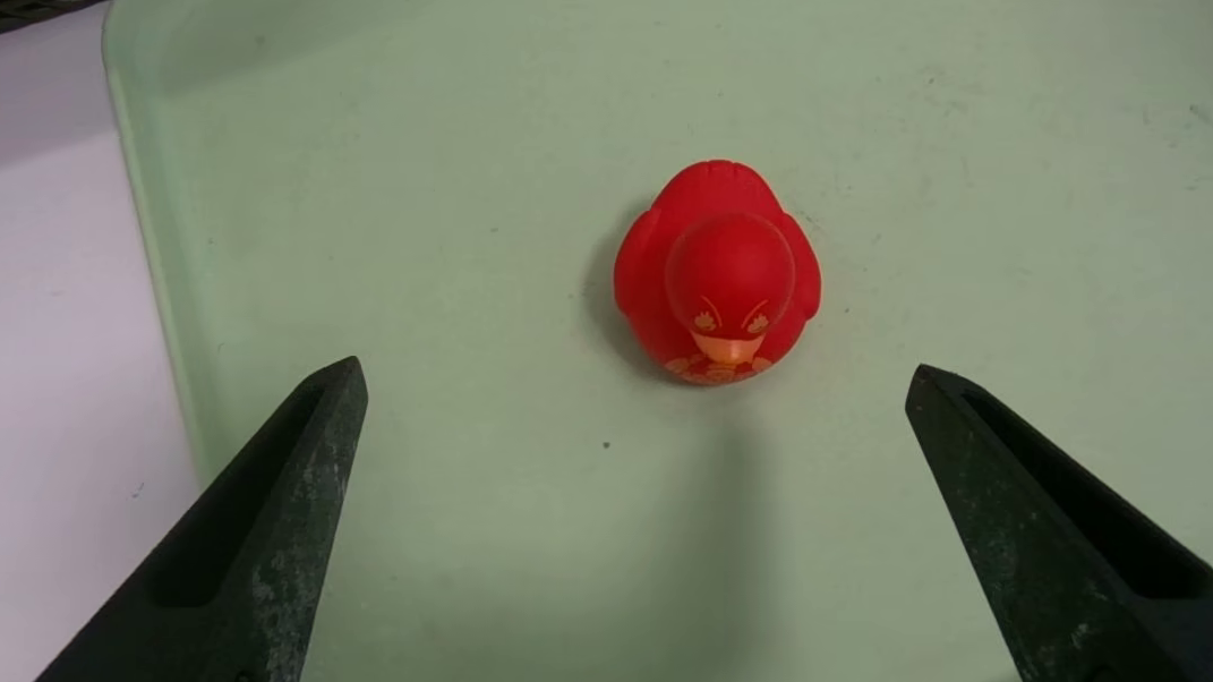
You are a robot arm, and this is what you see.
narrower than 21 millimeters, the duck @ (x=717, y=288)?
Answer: Nope.
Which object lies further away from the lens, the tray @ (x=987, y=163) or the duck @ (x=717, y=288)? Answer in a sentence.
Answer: As for the tray @ (x=987, y=163) and the duck @ (x=717, y=288), the farther away is the tray.
